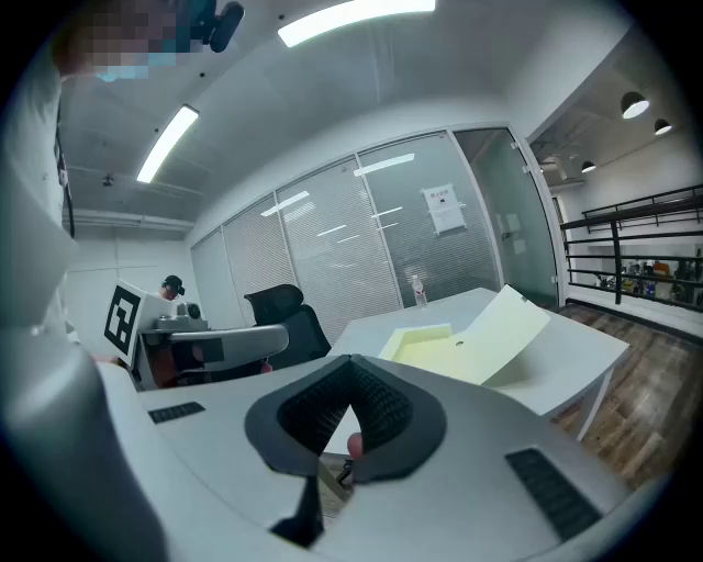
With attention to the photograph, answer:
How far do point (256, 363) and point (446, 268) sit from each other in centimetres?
169.8

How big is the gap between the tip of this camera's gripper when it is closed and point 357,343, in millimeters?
752

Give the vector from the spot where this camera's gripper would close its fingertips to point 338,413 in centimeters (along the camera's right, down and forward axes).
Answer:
(-0.2, 3.1, -2.0)

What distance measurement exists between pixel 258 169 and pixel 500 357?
2766 millimetres

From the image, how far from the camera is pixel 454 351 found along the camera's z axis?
1.562ft

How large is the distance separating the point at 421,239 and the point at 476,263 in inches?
23.94

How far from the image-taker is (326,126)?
5.250 feet

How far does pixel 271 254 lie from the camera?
1.870 meters

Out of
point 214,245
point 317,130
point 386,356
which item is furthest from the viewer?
point 214,245

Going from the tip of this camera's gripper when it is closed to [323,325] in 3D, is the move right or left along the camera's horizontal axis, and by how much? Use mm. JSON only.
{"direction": "left", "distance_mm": 333}

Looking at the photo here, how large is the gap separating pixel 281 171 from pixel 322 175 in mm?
573

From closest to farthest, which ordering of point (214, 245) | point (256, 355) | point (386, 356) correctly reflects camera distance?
point (256, 355)
point (386, 356)
point (214, 245)

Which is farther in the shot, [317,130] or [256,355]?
[317,130]

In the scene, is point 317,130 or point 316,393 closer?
point 316,393

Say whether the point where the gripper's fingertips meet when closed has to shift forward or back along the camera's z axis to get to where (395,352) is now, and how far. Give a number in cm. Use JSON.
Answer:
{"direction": "forward", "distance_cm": 43.3}

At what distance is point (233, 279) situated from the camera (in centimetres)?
204.4

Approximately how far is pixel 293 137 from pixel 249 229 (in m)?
1.324

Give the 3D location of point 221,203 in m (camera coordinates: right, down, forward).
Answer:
(-2.001, -1.124, 2.008)

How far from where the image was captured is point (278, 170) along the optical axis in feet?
5.812

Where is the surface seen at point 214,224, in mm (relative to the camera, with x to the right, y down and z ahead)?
(-2142, -824, 2069)

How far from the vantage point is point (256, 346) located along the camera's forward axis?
11.9 cm

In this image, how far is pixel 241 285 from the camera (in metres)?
2.019

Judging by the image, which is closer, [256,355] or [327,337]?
[256,355]

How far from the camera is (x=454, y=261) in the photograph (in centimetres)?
147.9

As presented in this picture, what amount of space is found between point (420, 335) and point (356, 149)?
1.873 metres

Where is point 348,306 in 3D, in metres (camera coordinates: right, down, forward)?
(-0.054, 0.303, 1.730)

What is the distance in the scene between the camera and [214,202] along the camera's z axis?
2.037 m
